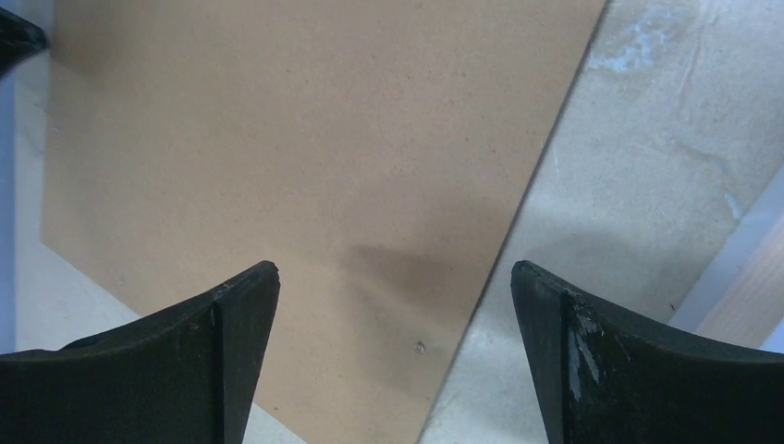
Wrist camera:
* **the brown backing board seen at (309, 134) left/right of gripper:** left
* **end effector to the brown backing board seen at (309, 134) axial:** 0.06 m
